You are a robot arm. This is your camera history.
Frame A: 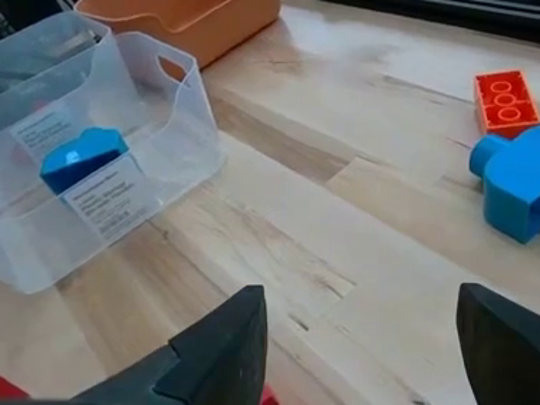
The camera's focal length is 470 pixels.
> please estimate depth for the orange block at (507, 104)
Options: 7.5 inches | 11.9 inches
11.9 inches
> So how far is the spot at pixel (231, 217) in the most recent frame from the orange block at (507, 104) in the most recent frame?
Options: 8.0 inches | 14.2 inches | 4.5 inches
8.0 inches
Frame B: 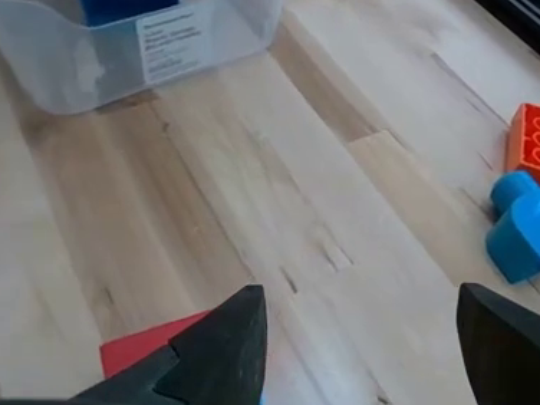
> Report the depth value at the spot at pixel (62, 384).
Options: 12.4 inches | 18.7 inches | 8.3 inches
8.3 inches
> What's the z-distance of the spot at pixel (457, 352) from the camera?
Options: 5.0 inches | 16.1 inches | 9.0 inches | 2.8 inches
9.0 inches
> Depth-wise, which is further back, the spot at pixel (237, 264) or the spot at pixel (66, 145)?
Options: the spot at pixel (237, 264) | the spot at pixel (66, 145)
the spot at pixel (66, 145)
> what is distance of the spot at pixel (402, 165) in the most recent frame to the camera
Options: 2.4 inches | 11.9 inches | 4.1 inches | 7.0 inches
11.9 inches
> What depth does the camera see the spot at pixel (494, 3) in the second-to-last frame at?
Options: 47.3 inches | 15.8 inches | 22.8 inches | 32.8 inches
15.8 inches
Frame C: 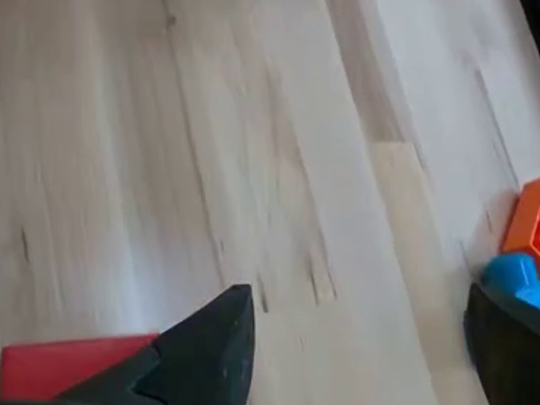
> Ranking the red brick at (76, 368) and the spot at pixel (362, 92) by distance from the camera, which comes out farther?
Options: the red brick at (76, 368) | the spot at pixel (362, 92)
the spot at pixel (362, 92)
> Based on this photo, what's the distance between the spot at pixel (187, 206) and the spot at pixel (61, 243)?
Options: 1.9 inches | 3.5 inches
1.9 inches
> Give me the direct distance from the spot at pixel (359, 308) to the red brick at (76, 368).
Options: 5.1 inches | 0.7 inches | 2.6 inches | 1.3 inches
5.1 inches
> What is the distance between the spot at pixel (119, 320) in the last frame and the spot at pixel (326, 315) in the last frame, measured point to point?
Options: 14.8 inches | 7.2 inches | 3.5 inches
3.5 inches
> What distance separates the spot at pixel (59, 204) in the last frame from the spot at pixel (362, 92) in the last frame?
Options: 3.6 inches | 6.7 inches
6.7 inches
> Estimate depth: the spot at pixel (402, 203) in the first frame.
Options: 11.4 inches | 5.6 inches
11.4 inches
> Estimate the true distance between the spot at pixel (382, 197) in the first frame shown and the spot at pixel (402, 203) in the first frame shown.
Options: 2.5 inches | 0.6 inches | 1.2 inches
0.6 inches
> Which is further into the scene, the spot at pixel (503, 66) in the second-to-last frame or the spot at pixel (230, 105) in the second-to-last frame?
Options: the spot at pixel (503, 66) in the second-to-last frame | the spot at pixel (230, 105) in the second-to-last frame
the spot at pixel (503, 66) in the second-to-last frame
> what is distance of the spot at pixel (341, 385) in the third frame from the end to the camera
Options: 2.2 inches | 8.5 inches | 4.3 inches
8.5 inches
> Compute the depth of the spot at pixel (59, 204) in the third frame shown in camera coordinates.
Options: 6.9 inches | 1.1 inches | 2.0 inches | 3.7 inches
6.9 inches
